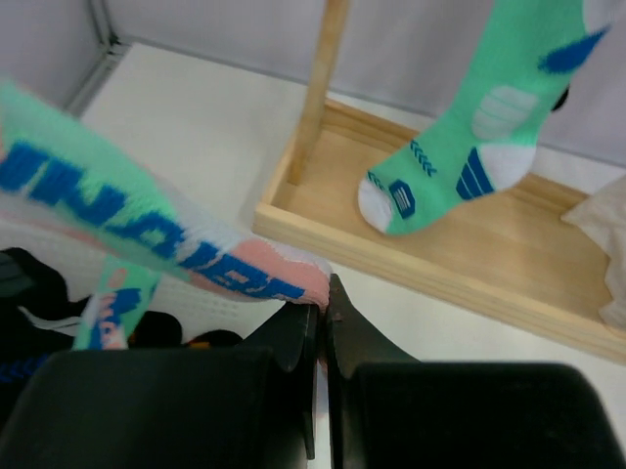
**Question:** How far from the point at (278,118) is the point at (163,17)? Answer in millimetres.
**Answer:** Roughly 259 mm.

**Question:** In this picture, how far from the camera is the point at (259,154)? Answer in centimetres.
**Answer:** Roughly 56.0 cm.

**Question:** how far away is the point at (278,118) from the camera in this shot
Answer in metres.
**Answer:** Roughly 0.608 m.

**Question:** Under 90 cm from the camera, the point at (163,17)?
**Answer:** Yes.

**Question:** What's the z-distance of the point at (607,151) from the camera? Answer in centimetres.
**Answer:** Roughly 73.0 cm.

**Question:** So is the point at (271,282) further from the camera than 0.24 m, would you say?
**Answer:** No.

